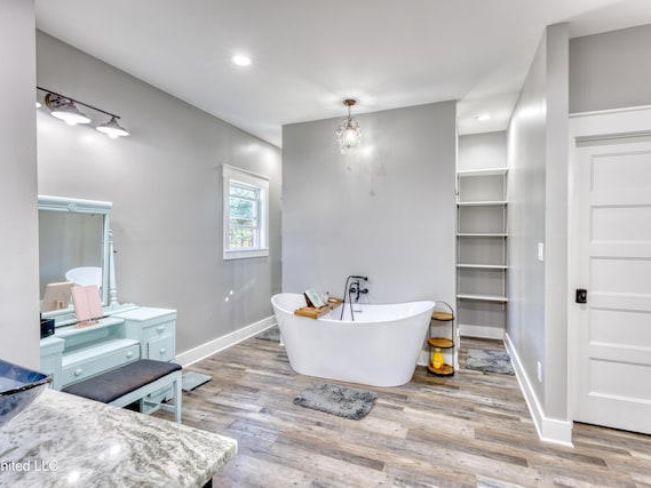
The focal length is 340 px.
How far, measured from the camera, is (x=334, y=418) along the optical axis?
101 inches

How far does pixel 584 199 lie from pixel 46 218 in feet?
12.4

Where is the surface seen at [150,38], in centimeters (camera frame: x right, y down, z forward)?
(-127, -149, 243)

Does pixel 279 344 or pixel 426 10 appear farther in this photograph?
pixel 279 344

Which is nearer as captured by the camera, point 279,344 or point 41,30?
point 41,30

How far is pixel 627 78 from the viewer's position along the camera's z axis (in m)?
2.28

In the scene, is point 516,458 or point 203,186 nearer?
point 516,458

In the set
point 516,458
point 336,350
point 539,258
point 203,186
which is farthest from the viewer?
point 203,186

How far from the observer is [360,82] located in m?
3.14

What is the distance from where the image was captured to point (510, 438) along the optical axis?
2.31 metres

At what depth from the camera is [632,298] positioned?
2.31 m

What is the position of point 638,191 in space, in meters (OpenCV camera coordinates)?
(2.10, -0.35, 2.28)

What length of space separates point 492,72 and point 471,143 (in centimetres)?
197

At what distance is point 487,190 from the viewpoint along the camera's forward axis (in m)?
4.72

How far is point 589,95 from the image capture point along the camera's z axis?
2.34m

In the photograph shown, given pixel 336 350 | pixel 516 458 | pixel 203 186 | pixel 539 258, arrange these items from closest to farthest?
pixel 516 458 → pixel 539 258 → pixel 336 350 → pixel 203 186

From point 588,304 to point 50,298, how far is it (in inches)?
150

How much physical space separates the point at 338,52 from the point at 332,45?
105 millimetres

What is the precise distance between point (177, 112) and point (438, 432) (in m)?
3.72

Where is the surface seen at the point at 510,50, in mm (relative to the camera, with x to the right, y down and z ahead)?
(1431, -1495, 2621)

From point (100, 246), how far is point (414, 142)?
3158 millimetres

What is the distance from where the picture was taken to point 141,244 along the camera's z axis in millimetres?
3125

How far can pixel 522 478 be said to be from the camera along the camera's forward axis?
1.92 metres
